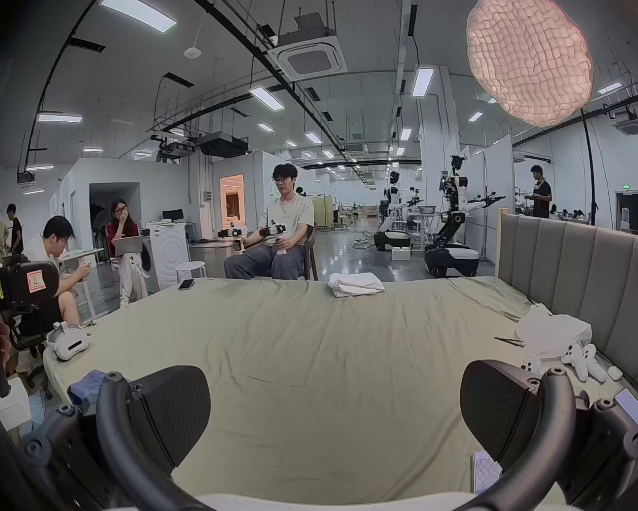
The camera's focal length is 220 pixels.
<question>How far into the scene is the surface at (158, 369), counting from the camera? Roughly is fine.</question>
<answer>0.49 meters.</answer>
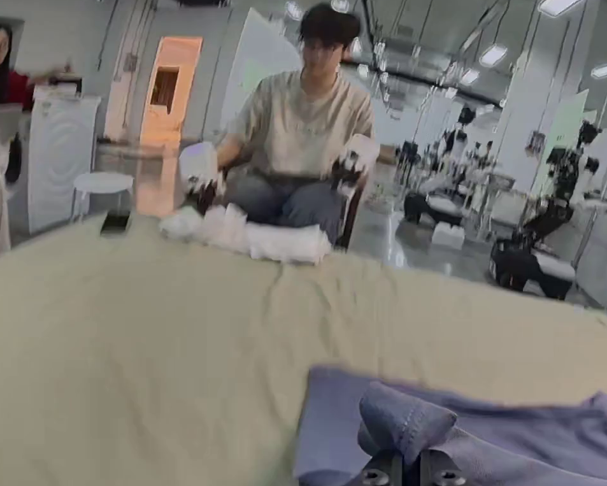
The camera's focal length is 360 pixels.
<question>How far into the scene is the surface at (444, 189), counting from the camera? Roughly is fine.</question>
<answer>4.41 meters.</answer>
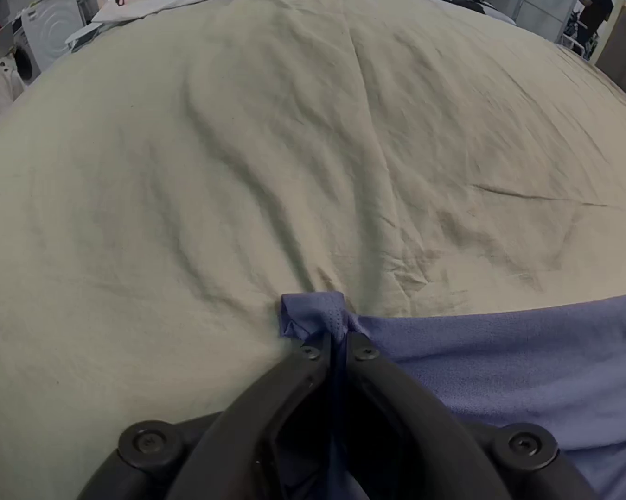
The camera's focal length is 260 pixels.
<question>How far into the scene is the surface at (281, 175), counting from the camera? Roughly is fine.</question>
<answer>0.14 meters.</answer>
